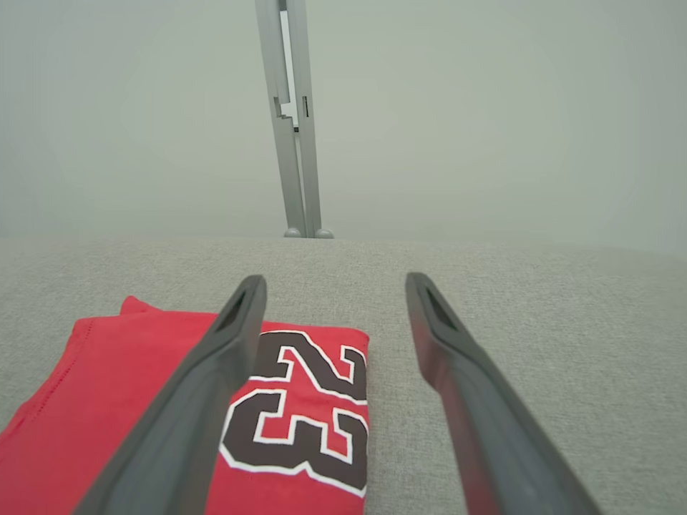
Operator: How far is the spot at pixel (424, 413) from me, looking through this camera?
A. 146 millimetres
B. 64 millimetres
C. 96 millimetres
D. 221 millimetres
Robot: D.
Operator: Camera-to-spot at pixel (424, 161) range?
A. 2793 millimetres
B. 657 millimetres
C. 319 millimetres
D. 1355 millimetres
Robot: B.
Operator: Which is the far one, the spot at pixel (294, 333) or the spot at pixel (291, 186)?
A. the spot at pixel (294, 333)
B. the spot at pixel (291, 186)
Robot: B.
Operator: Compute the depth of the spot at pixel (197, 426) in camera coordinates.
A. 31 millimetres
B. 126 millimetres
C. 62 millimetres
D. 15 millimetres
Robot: C.
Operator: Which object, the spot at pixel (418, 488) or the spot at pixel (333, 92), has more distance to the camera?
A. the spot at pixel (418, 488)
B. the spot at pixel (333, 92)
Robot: B.
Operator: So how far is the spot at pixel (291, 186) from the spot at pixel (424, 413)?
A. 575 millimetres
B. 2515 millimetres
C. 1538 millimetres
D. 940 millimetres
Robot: A.
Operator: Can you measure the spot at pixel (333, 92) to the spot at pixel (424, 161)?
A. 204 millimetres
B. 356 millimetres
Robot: A.
